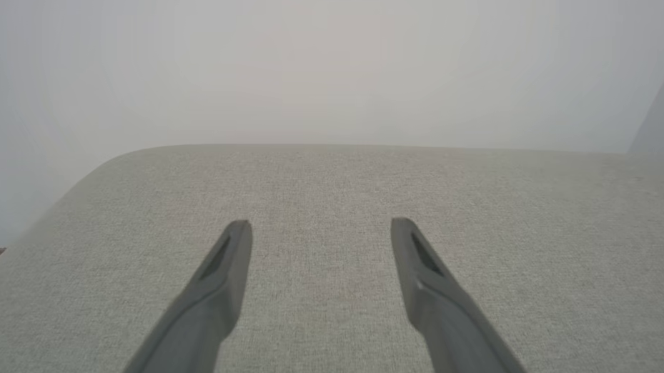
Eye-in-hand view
Query: distance camera the surface at (145, 76)
Give it in centimetres. Leave out the unit.
Result: 63.3
Query: distance camera the surface at (494, 365)
Give it in centimetres. Leave out the unit.
Result: 6.0
Query: distance camera the surface at (143, 104)
Give it in centimetres. Leave out the unit.
Result: 65.9
Query: distance camera the surface at (88, 251)
Give it in centimetres. Leave out the unit.
Result: 30.3
